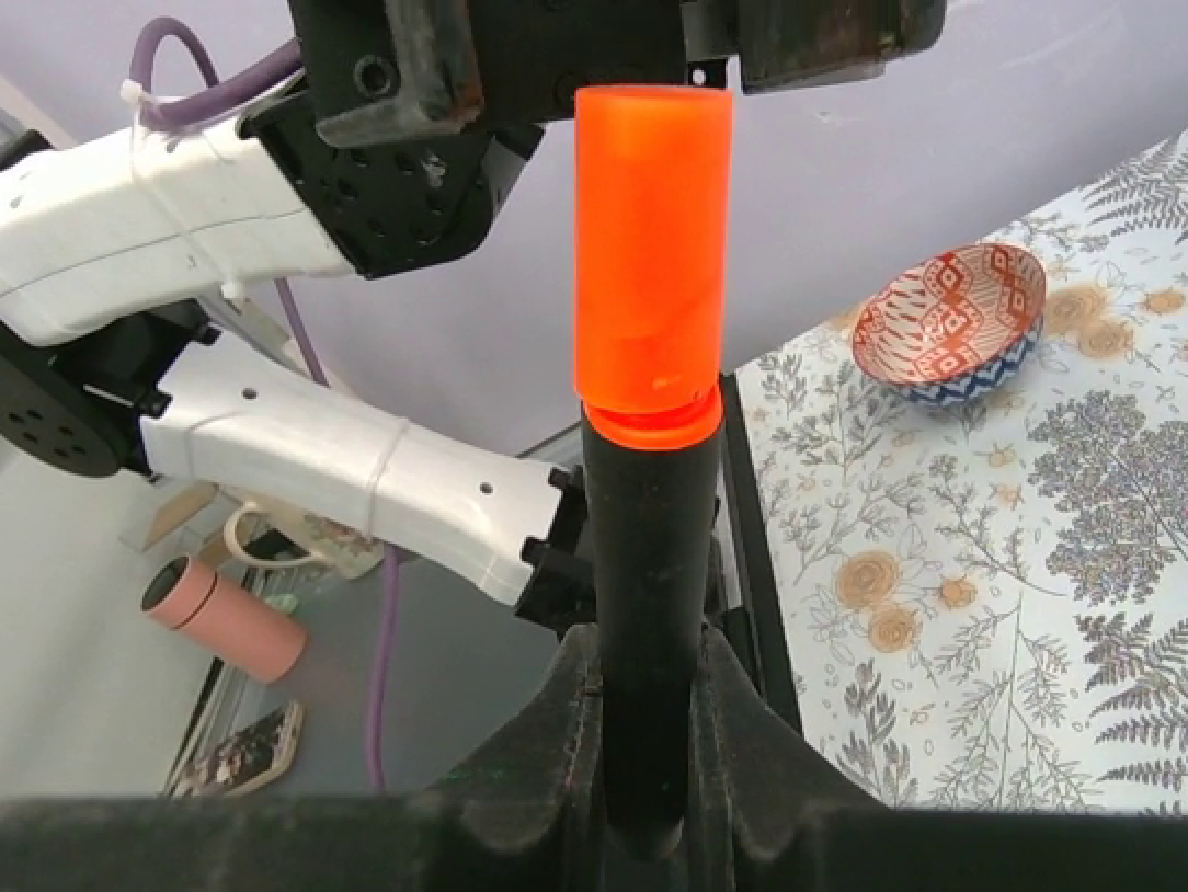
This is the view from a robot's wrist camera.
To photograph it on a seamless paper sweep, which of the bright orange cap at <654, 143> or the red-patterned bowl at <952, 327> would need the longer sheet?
The red-patterned bowl.

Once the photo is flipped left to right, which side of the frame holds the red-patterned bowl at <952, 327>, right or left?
Left.

